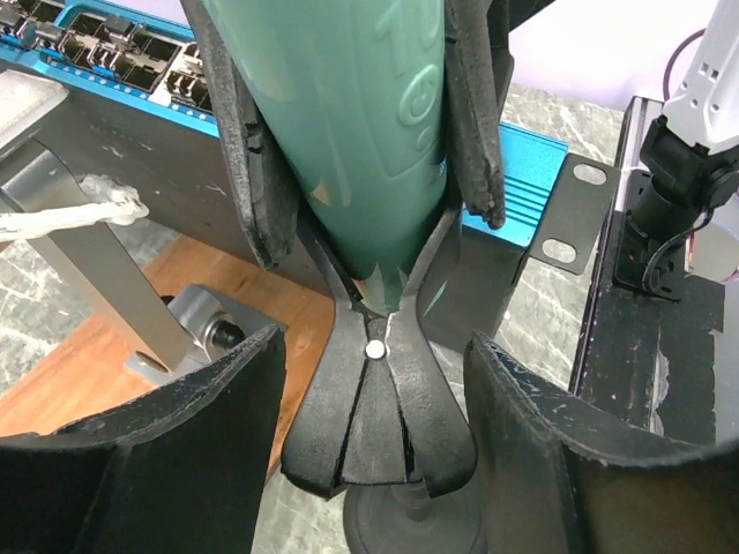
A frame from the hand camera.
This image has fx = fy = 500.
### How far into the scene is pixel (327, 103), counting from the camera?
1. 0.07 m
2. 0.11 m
1

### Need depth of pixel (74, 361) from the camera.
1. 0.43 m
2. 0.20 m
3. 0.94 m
1

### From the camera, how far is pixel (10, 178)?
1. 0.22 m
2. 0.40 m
1

